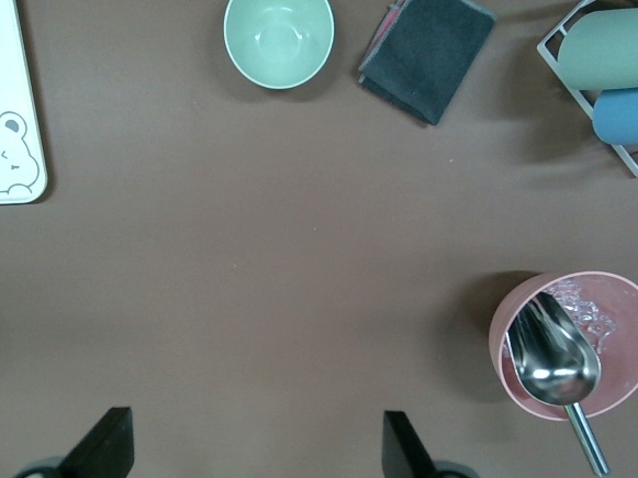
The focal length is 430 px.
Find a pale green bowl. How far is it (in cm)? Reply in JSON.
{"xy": [278, 39], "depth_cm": 49.6}
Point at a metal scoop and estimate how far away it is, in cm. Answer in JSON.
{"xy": [558, 367], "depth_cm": 53.3}
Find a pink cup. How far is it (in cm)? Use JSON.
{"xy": [612, 291], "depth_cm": 52.7}
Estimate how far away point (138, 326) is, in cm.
59.1
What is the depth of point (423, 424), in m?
0.64
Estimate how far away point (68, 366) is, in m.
0.60
